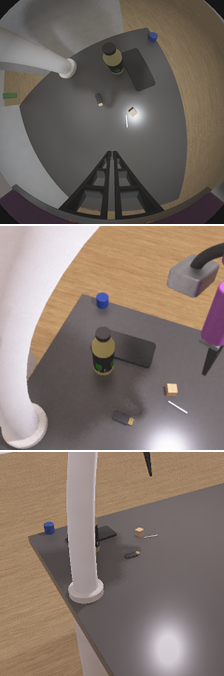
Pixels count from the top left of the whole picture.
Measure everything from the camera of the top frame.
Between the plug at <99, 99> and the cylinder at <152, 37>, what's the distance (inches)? 12.5
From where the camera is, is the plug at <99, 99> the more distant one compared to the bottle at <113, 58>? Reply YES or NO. YES.
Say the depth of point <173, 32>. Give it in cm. 74.1
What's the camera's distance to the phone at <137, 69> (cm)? 28.3
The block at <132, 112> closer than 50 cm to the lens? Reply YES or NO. YES.
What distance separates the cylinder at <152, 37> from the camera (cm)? 22.7
